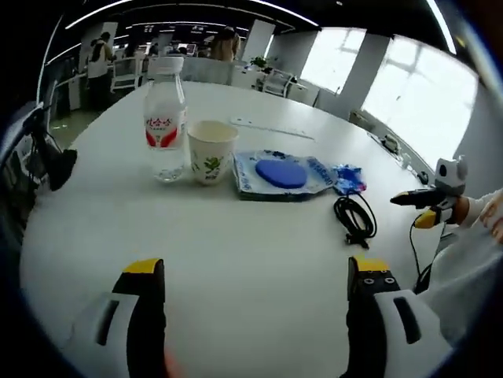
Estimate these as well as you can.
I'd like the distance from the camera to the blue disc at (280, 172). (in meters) 0.309 meters
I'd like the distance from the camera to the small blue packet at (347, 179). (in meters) 0.378 meters
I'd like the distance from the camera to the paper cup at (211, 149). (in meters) 0.202 meters
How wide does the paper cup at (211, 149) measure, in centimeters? 6.0 centimeters
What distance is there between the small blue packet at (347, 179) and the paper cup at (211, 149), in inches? 13.4 inches
